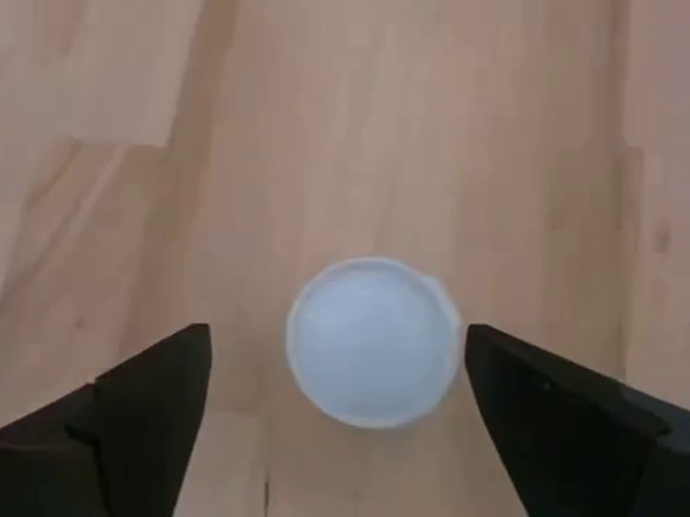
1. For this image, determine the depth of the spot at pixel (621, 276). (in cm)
13.3 cm, roughly.
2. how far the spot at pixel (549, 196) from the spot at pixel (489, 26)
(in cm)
Roughly 5.9 cm in a straight line.
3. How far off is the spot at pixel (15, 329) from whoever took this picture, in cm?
The spot at pixel (15, 329) sits about 13.7 cm away.
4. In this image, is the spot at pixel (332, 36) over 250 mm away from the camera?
no
